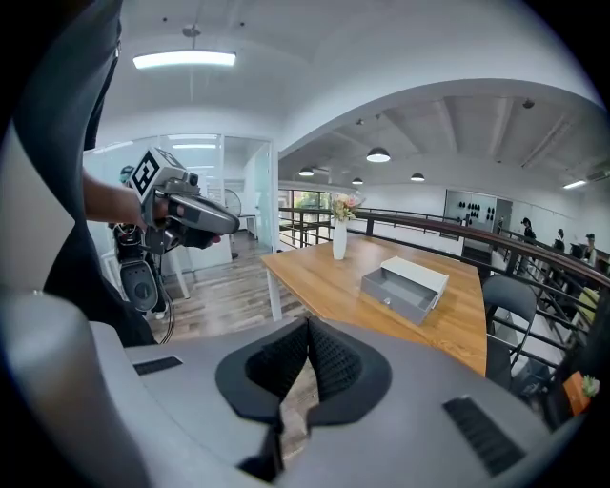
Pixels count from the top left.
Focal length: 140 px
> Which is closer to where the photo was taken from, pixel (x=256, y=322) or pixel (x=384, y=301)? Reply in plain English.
I'd say pixel (x=384, y=301).
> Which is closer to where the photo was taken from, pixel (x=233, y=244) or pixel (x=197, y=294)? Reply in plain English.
I'd say pixel (x=197, y=294).
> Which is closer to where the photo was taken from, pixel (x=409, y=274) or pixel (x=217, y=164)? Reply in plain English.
I'd say pixel (x=409, y=274).
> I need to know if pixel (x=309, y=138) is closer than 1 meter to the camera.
No.
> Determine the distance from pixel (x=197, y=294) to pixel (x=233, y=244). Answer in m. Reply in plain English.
About 2.43 meters, straight-line.
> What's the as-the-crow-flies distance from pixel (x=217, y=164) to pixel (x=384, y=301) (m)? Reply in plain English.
Roughly 3.23 meters.
